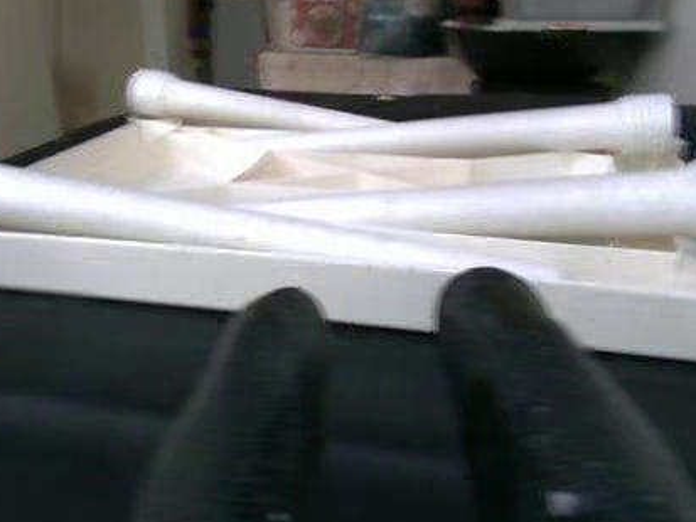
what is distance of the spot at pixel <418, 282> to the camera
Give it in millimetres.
I'd estimate 330 mm.
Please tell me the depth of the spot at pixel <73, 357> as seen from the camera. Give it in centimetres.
About 32.0 cm from the camera.
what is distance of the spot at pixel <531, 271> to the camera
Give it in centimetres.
It's 33.6 cm away.
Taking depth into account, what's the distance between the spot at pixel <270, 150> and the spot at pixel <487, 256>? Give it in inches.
About 11.0 in apart.
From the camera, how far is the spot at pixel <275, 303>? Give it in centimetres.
Around 9.0 cm.
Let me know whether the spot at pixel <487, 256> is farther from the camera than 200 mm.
Yes.
